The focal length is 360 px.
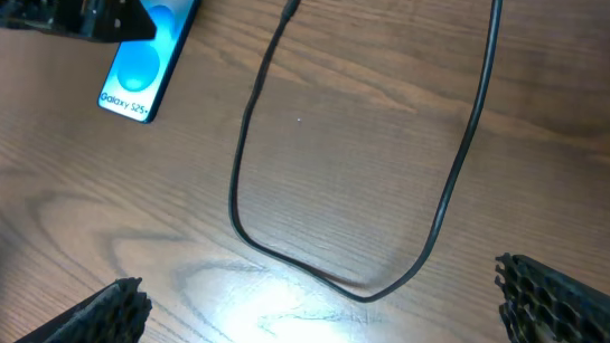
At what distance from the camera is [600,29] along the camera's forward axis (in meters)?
0.291

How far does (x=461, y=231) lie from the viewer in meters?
0.299

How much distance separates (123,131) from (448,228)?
34.1 centimetres

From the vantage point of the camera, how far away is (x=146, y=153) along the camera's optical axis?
15.06 inches

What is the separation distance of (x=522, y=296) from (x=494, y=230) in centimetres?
24.0

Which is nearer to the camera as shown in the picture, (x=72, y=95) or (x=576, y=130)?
(x=576, y=130)

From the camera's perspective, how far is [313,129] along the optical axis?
0.340 meters

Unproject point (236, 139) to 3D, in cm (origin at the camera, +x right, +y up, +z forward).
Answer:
(-6.7, 3.2, 35.8)

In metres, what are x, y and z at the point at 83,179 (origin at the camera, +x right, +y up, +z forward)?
(-0.244, -0.008, 0.399)

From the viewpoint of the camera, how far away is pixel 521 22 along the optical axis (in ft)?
1.004

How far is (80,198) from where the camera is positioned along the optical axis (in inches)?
15.64

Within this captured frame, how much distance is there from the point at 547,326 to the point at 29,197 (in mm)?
500

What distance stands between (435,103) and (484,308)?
25.7 cm

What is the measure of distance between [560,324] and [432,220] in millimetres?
244

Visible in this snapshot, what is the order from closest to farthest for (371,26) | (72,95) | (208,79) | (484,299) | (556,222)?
(484,299) → (556,222) → (371,26) → (208,79) → (72,95)

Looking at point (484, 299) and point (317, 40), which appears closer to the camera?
point (484, 299)

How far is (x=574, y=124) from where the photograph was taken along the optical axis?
0.287m

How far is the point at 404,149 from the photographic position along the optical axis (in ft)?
1.043

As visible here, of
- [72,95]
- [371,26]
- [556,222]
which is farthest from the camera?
[72,95]

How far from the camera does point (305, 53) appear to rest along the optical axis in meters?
0.351

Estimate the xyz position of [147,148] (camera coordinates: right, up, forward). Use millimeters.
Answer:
(-166, 25, 383)

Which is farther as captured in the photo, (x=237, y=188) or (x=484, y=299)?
(x=237, y=188)

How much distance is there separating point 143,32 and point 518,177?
35.5 centimetres
